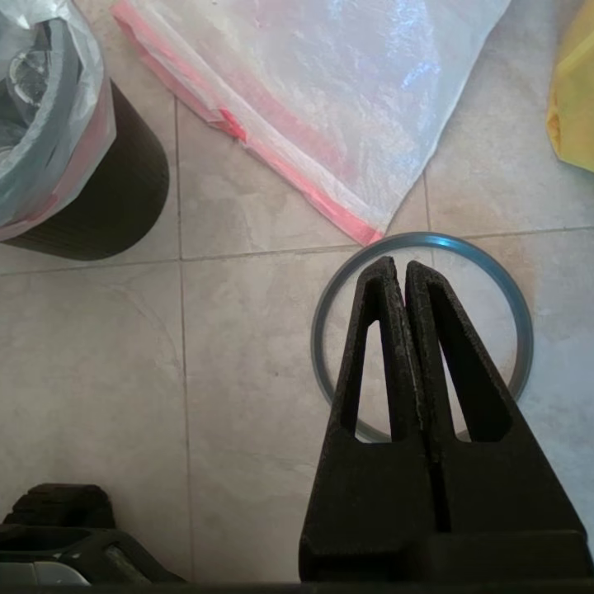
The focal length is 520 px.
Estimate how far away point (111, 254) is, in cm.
63.3
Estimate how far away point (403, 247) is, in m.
0.628
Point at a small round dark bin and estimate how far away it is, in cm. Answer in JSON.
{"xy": [100, 225], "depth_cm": 56.0}
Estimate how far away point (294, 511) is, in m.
0.603
